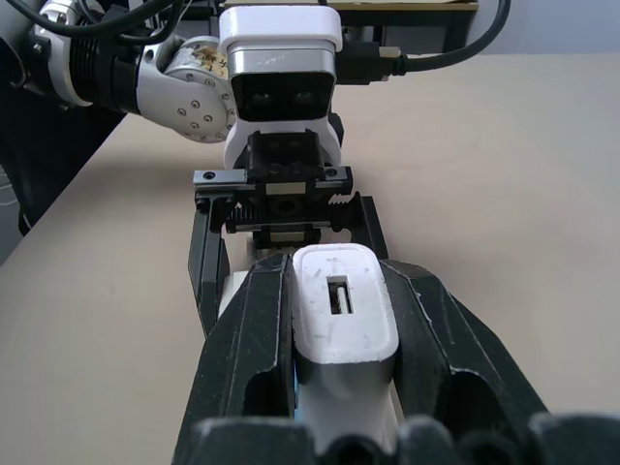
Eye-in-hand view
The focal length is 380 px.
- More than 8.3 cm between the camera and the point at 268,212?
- yes
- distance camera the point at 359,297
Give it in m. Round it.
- 0.08 m
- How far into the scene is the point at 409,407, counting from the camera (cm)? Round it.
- 7 cm
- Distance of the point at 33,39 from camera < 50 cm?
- yes
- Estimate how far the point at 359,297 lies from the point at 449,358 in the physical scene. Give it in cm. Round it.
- 3 cm
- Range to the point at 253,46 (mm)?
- 139 mm
